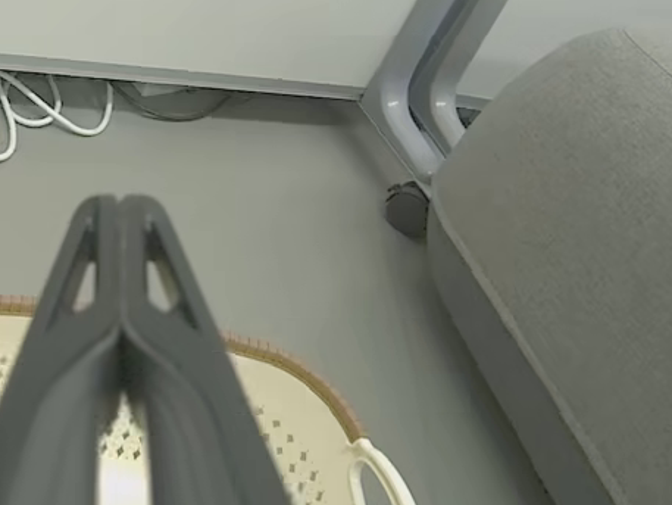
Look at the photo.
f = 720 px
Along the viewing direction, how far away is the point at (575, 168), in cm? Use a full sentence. In camera coordinates, the point at (575, 168) has a depth of 61.0 cm.
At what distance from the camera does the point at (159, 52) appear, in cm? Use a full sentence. The point at (159, 52) appears at a camera distance of 75.5 cm.
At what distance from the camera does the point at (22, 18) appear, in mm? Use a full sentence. Seen from the camera, the point at (22, 18) lies at a depth of 652 mm.
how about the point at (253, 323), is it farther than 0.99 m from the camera No
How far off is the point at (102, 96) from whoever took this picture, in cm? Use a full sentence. The point at (102, 96) has a depth from the camera of 82.0 cm.
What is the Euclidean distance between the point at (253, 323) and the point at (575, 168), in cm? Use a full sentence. The point at (253, 323) and the point at (575, 168) are 30.2 cm apart.
